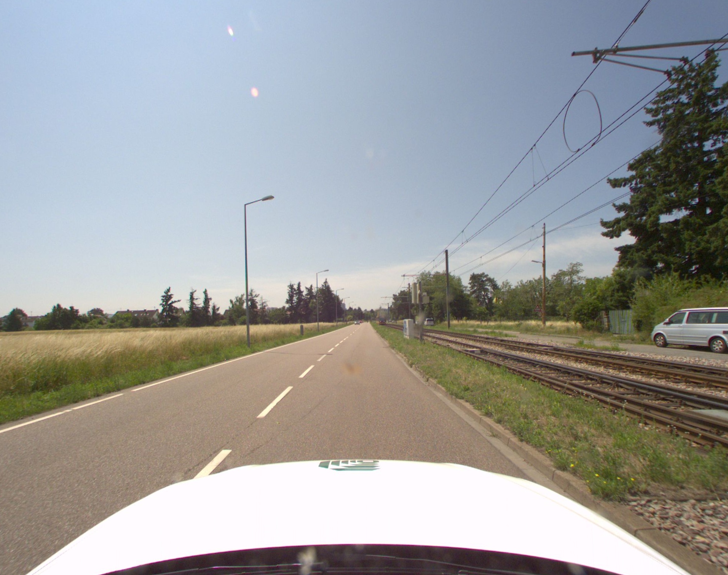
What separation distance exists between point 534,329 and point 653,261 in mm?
12181

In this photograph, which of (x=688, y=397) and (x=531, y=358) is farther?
(x=531, y=358)

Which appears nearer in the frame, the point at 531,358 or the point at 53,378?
the point at 53,378

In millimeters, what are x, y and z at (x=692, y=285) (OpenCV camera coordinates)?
(20165, 6, 24173)

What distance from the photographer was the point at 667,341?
19219mm

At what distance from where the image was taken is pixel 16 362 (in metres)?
7.47

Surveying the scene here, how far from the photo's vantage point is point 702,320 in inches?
719

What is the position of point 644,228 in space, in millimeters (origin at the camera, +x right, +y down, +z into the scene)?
(22968, -4629, 32491)

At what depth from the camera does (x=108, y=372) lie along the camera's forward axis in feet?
32.1

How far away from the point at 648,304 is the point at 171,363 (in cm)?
2715

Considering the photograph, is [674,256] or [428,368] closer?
[428,368]

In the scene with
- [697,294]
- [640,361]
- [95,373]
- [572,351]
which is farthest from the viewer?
[697,294]

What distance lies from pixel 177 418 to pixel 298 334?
34047mm

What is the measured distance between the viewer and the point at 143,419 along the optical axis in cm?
553

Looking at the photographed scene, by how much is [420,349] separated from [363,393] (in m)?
8.26

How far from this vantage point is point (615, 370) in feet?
35.8

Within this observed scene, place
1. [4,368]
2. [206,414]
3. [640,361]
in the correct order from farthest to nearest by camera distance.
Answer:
1. [640,361]
2. [4,368]
3. [206,414]

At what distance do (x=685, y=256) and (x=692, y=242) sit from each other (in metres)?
3.38

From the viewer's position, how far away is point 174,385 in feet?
28.9

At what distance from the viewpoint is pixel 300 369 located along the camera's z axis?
12.0 m

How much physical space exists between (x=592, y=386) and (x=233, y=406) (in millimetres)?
8020

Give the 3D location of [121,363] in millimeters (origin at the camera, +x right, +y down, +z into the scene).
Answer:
(-7400, 2266, 10620)

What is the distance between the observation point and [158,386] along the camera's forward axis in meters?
8.72
